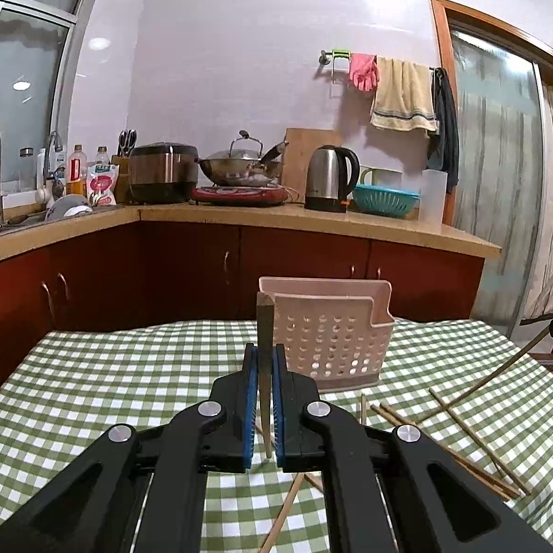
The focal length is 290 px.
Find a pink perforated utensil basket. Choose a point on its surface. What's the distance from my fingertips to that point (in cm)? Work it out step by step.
Where the fingertips would meet: pixel (264, 357), depth ≈ 13.1 cm
Pink perforated utensil basket: pixel (333, 327), depth ≈ 34.7 cm
Forward = object depth − fingertip depth = 34.7 − 13.1 = 21.6 cm
Right of the fingertips ≈ 8.5 cm
Down from the fingertips ≈ 2.1 cm
Distance = √(forward² + right² + down²) = √(21.6² + 8.5² + 2.1²) = 23.3 cm
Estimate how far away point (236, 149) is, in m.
0.89
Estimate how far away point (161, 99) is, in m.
1.27
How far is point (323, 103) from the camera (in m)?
1.12
